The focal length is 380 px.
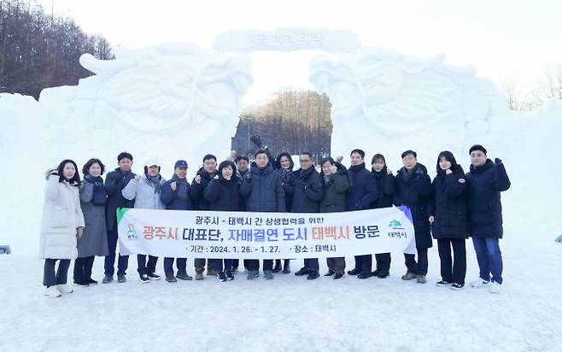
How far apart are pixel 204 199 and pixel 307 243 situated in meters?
1.36

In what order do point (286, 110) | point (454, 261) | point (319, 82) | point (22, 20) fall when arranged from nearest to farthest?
point (454, 261)
point (319, 82)
point (22, 20)
point (286, 110)

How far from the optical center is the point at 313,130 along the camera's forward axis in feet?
117

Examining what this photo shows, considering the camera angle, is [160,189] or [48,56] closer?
[160,189]

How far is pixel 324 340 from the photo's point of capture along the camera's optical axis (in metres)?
2.75

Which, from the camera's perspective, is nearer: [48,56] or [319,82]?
[319,82]

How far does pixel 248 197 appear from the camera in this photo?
4.57m

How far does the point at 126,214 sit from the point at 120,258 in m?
0.51

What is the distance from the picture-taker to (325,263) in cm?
545

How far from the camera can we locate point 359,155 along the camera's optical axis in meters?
4.61

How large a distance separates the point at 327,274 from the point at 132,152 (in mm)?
8539

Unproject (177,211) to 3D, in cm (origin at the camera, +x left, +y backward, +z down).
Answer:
(122, -445, 42)

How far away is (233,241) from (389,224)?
5.98ft

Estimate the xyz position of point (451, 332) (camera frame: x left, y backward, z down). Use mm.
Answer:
(-1297, -2881, 1193)

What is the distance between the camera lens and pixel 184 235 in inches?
174

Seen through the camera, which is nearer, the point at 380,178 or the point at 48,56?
the point at 380,178

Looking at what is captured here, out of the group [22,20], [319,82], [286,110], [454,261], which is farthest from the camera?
[286,110]

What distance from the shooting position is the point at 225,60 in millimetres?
12336

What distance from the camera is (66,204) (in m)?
3.88

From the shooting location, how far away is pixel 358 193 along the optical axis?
181 inches

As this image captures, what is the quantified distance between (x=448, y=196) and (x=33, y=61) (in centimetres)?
2474

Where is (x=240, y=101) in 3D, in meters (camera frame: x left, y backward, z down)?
(1.39, -12.98, -2.56)

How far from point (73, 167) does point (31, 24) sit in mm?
23843
